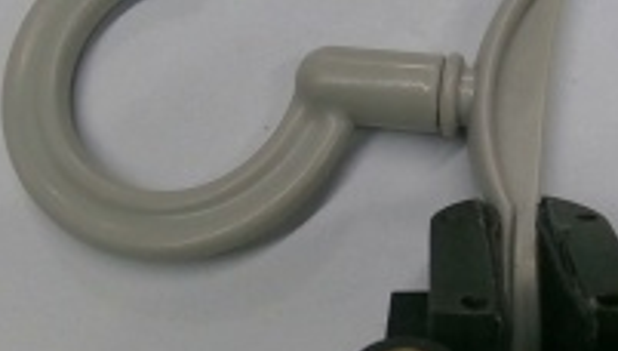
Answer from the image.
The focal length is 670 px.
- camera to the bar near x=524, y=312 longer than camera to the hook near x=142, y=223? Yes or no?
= No.
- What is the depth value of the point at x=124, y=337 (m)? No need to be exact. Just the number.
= 0.12
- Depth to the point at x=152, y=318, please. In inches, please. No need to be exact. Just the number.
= 5
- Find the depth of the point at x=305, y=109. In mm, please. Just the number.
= 114
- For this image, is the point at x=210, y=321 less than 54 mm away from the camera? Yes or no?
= No.
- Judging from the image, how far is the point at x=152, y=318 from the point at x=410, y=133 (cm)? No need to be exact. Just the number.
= 5
